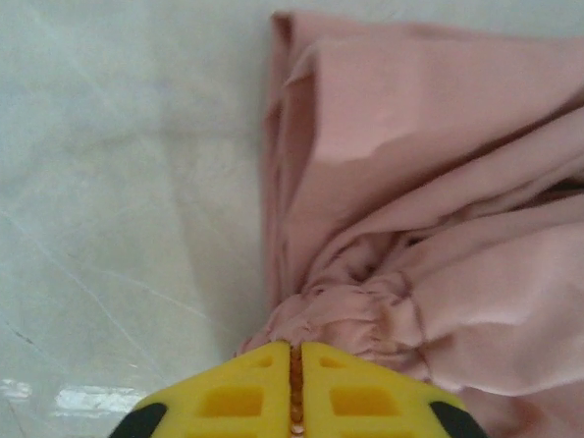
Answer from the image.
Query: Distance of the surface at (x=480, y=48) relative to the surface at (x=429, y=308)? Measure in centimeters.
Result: around 8.8 cm
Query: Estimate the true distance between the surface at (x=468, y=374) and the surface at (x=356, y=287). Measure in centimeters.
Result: around 4.0 cm
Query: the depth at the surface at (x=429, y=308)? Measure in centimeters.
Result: around 10.5 cm
